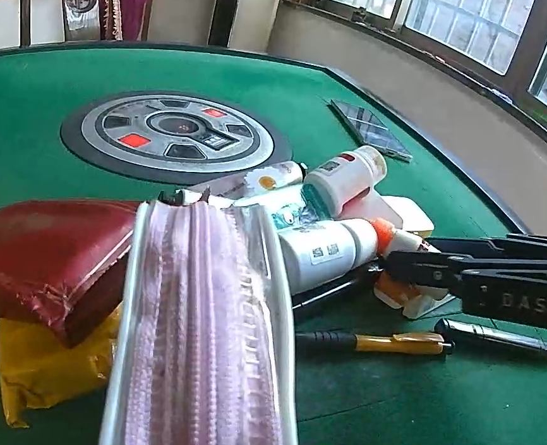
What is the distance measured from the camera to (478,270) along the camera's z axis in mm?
154

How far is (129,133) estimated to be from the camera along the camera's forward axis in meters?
0.346

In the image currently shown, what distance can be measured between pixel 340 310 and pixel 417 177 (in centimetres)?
29.6

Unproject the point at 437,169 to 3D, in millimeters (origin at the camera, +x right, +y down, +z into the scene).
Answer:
(236, -86, 525)

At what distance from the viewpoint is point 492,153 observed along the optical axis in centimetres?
118.2

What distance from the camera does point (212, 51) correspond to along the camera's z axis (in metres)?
0.726

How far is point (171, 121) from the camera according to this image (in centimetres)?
38.7

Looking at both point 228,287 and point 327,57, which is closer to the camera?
point 228,287

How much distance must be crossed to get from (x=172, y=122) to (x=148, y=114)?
0.032 m

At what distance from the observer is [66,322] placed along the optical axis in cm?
11.0

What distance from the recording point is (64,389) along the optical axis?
12.0 centimetres

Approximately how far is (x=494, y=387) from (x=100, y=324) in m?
0.250

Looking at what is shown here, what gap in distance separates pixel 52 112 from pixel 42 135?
0.060 m

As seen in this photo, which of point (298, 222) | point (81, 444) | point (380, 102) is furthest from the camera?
point (380, 102)

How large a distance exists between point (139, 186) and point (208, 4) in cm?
232.3

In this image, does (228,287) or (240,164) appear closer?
(228,287)

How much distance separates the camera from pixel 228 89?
531mm

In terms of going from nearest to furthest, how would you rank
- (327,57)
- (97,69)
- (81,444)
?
(81,444)
(97,69)
(327,57)

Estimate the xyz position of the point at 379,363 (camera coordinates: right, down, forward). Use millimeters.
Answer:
(63, 77, 208)

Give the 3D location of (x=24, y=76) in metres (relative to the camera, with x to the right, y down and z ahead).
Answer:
(-0.337, -0.234, 0.450)

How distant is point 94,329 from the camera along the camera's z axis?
0.392 ft

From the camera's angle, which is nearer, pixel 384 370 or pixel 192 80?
pixel 384 370

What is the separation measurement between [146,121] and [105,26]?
1009mm
